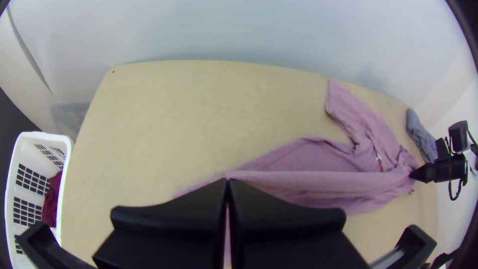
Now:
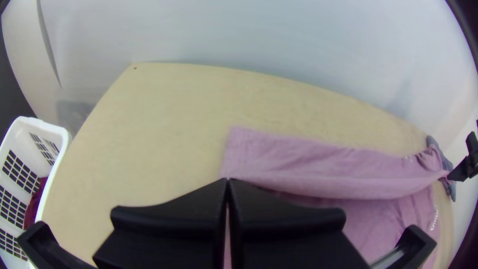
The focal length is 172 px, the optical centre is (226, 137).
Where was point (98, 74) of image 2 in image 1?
[84, 79]
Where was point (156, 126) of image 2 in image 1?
[134, 124]
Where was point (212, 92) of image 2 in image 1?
[176, 88]
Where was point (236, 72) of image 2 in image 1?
[198, 64]
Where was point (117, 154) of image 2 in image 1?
[109, 151]
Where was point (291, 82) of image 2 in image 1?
[249, 66]
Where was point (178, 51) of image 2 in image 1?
[147, 51]
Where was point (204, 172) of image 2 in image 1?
[170, 156]
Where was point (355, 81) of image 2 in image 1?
[320, 57]
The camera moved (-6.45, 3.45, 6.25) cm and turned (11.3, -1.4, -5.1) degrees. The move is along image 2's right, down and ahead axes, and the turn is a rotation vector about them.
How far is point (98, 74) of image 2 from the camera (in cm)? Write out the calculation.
In image 1: (84, 79)
Lens distortion: too large to triangulate
Depth ≈ 37.0 cm
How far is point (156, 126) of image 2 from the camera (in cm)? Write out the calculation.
In image 1: (134, 124)
Lens distortion: too large to triangulate
Depth ≈ 23.4 cm
